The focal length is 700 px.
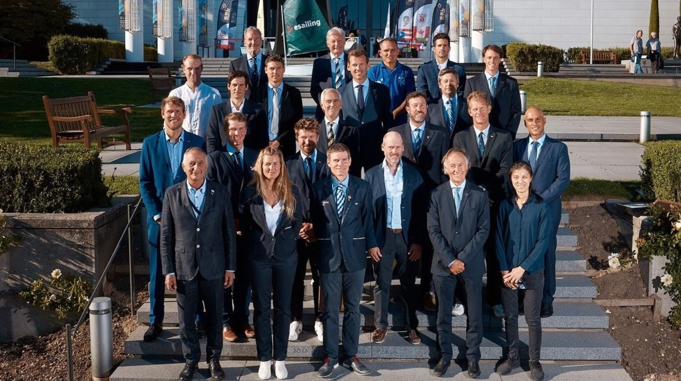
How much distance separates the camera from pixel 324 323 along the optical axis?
597 centimetres

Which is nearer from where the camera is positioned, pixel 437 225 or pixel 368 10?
pixel 437 225

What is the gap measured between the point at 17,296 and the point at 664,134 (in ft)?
40.4

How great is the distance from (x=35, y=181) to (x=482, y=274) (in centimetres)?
480

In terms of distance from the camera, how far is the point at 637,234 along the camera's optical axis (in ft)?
25.0

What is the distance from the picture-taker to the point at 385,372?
609 cm

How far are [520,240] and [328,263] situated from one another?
1.65 metres

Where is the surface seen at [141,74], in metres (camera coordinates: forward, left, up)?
(29.06, 8.28, 4.82)

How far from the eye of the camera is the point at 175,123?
20.3 ft

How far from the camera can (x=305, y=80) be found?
2222 centimetres

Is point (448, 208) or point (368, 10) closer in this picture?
point (448, 208)

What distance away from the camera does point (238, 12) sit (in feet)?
117

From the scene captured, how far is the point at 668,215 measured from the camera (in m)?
7.14

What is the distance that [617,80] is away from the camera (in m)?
27.8

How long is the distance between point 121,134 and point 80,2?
33031mm

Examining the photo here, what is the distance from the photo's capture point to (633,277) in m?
7.46

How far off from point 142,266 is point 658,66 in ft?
101

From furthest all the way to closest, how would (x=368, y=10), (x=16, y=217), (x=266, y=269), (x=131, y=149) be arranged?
1. (x=368, y=10)
2. (x=131, y=149)
3. (x=16, y=217)
4. (x=266, y=269)

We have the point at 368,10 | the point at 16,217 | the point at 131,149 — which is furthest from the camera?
the point at 368,10

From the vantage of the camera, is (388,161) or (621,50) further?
(621,50)

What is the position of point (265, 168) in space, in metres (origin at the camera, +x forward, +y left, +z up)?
(5.65, 0.61, 0.18)

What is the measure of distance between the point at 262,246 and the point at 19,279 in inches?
130

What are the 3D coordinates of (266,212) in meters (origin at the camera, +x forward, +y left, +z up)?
(5.79, 0.62, -0.18)
